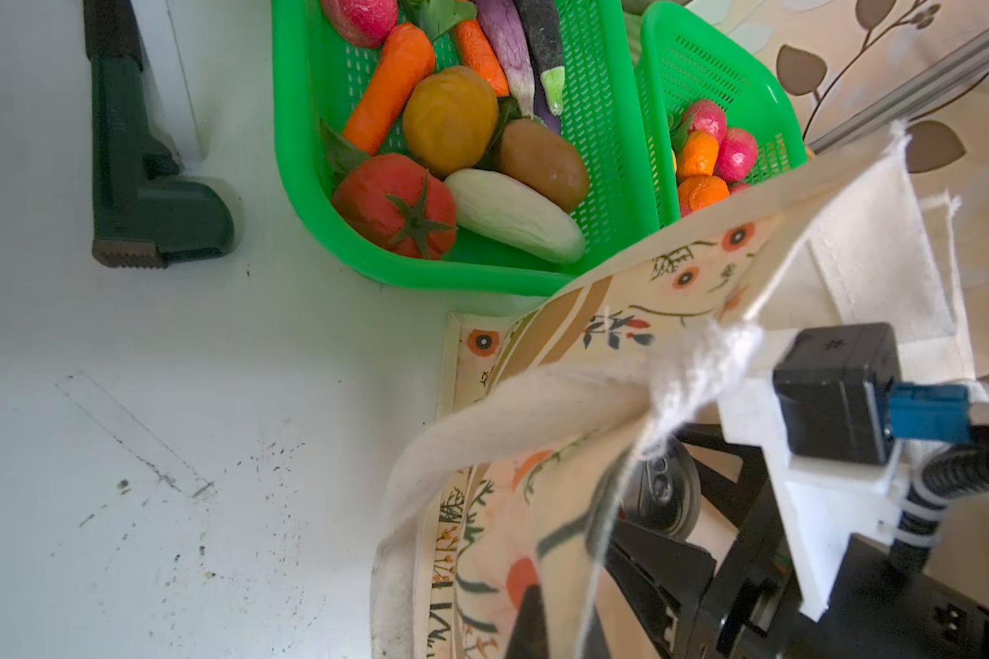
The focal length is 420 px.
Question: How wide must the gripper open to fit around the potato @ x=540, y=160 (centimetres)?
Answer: Just about 4.7 cm.

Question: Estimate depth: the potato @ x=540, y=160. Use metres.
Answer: Around 0.347 m.

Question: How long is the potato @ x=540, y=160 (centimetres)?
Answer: About 8.2 cm, I think.

